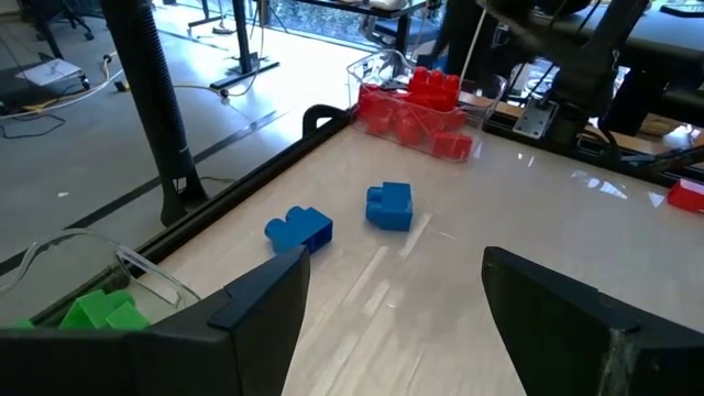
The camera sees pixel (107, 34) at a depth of 3.52 m.
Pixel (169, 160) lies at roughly 1.45 m from the camera.
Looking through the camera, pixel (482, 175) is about 0.58 m away.
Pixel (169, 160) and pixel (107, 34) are 3.08 m apart.
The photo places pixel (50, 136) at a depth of 2.14 m.
